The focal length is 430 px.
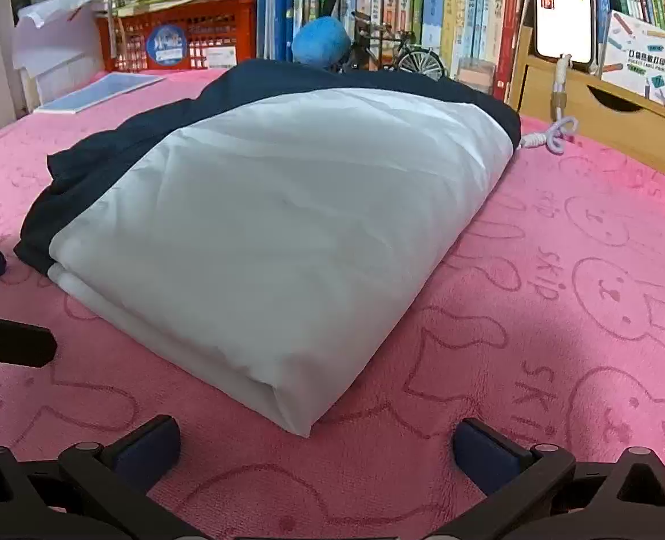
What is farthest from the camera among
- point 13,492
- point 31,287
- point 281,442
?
point 31,287

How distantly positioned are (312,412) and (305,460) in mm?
20

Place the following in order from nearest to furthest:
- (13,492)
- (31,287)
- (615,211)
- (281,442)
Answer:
(13,492) → (281,442) → (31,287) → (615,211)

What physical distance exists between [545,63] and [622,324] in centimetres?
37.3

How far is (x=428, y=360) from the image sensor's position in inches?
7.00

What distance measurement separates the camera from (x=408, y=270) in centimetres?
18.0

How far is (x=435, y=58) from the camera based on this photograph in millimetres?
521

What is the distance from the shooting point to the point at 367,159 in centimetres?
21.9

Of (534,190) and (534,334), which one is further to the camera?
(534,190)

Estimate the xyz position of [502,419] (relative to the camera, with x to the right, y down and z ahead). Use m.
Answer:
(0.069, 0.058, 0.155)

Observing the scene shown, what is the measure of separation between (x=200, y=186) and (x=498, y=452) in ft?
0.579

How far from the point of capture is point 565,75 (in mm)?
406

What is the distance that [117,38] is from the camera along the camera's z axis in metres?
0.629

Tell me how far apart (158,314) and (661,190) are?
475 mm

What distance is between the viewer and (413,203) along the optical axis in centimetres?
20.3

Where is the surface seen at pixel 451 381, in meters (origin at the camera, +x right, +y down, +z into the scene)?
(0.050, 0.045, 0.169)

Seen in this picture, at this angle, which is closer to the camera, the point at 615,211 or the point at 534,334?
the point at 534,334

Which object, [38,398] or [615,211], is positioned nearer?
[38,398]

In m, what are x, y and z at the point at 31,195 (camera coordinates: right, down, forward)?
(-0.260, -0.074, 0.305)

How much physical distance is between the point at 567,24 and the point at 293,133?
1.385 feet

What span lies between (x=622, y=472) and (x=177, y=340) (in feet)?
0.497

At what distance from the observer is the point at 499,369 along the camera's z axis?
17.5 centimetres

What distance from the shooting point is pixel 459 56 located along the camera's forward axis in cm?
50.4
